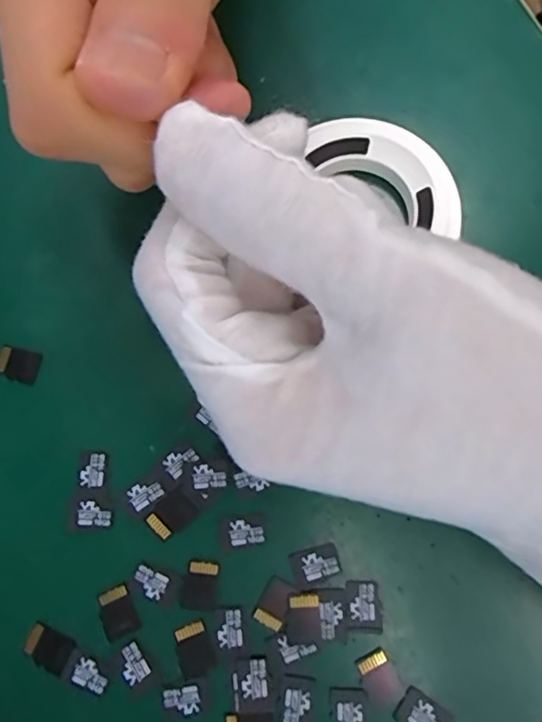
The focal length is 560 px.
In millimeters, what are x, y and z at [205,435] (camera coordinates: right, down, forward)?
(-22, 25, 184)

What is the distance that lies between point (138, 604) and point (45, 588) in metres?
0.03

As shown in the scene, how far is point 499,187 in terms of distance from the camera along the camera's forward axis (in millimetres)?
311

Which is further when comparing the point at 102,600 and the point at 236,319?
the point at 102,600

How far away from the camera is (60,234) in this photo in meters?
0.20

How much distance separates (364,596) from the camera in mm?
173

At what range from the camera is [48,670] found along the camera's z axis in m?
0.17

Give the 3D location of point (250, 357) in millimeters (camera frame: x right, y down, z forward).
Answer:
(-4, -1, 120)

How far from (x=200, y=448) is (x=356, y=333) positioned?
91 millimetres

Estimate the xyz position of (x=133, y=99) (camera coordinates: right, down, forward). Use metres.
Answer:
(-0.026, -0.049, 0.105)

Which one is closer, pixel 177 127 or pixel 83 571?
pixel 177 127

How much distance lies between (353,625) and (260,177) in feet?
0.45

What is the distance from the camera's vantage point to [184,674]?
0.17m

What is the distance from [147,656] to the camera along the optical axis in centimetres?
17.2

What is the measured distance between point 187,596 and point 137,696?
1.26 inches

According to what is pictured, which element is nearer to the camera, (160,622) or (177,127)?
(177,127)

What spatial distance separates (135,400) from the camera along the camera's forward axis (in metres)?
0.19

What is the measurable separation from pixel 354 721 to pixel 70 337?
0.15 m

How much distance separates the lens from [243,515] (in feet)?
0.59

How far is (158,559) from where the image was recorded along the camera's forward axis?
0.583 ft

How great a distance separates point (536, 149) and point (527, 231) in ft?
0.14
